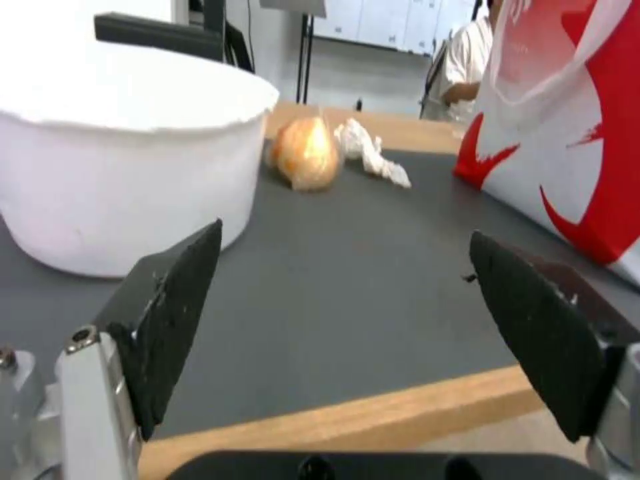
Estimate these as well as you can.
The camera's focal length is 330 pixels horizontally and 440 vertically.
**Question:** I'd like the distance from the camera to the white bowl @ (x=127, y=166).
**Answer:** 0.181 metres.

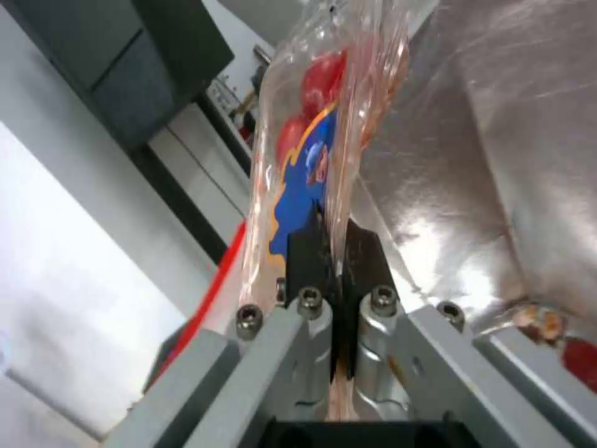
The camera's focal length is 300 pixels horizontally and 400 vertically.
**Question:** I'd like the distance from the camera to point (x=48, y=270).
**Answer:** 0.754 metres.

